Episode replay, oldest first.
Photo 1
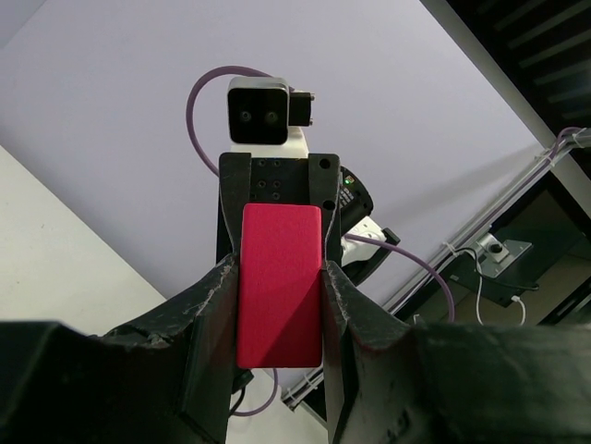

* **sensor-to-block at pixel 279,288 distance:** 12.8 cm
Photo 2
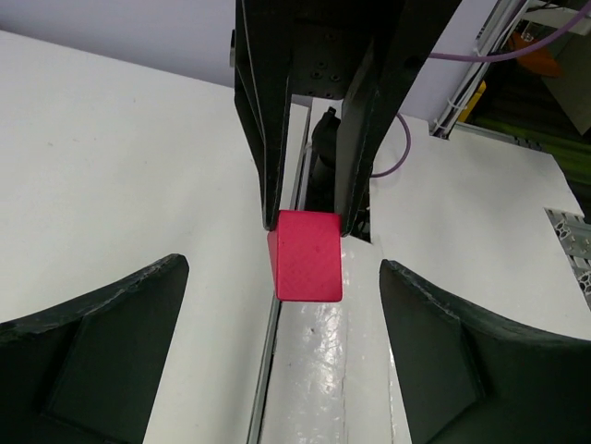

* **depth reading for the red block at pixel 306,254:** 16.1 cm
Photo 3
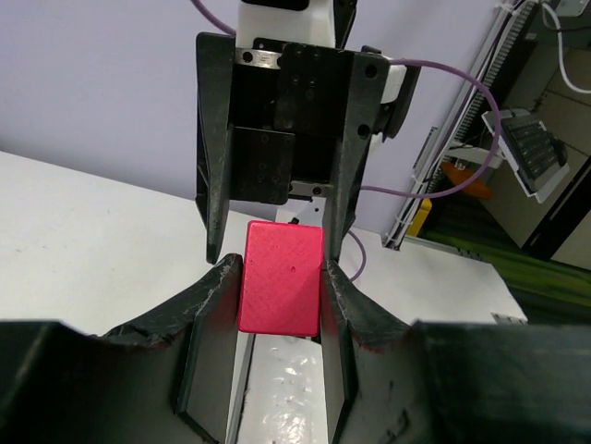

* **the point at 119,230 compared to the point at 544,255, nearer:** the point at 119,230
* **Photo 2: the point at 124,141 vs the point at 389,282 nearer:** the point at 389,282
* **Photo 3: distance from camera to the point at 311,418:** 48.3 cm
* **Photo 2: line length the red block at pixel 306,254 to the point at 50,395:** 10.7 cm
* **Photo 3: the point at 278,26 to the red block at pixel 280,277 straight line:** 15.1 cm
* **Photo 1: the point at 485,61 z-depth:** 250.5 cm
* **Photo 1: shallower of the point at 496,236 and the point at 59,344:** the point at 59,344
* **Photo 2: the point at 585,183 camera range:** 247.3 cm
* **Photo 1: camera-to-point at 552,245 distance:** 76.1 cm
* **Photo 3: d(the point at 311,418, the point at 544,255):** 350.2 cm
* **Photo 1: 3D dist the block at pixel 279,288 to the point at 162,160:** 75.7 cm
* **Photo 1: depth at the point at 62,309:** 53.4 cm
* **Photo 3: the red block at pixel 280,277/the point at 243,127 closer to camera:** the red block at pixel 280,277
